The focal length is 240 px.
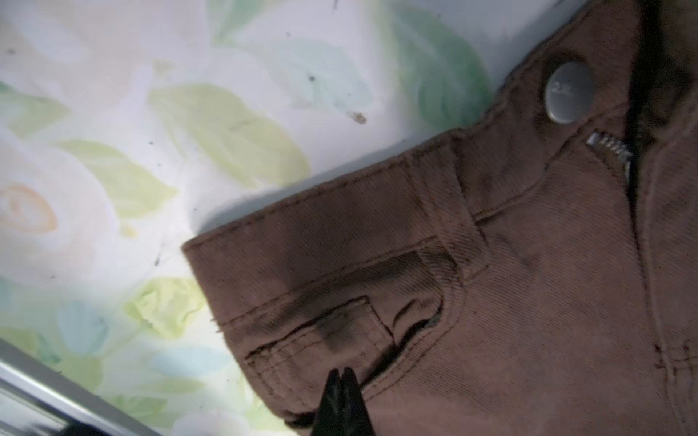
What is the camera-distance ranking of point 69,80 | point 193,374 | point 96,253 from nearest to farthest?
point 69,80, point 96,253, point 193,374

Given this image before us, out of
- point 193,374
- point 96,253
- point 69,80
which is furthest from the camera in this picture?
point 193,374

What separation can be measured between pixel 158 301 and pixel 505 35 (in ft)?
0.54

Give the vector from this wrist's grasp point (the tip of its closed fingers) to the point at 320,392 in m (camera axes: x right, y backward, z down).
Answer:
(-0.010, -0.029, 0.025)

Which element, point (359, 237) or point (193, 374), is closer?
point (359, 237)

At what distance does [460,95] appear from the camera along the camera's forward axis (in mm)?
88

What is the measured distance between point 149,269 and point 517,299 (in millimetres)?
161

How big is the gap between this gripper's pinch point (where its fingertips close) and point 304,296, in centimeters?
3.1

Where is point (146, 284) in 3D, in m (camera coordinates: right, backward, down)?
(-0.084, -0.105, 0.021)

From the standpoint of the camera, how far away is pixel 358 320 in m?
0.11

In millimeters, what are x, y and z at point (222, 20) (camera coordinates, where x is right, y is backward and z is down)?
(-36, -73, -60)

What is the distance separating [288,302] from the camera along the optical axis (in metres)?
0.10

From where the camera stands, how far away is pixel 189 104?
0.266 ft

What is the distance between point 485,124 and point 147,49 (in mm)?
112

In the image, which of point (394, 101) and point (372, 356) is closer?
point (394, 101)

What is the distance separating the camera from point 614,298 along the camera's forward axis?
0.12 m

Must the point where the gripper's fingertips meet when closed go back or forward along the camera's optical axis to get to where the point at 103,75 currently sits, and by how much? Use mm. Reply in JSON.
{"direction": "back", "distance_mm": 18}

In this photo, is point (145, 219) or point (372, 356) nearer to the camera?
point (145, 219)

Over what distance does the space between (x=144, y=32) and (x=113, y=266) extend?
83mm

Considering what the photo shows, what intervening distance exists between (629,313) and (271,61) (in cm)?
19.2

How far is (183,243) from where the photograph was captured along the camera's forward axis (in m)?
0.10

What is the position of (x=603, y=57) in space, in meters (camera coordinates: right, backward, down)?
(0.090, -0.084, -0.056)

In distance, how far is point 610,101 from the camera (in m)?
0.09

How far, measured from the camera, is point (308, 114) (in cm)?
8.5

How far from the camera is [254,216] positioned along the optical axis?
3.72 inches

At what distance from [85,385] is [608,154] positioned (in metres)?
0.26

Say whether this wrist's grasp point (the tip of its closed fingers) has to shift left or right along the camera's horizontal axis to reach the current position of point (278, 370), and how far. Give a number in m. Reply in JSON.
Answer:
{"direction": "left", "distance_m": 0.028}
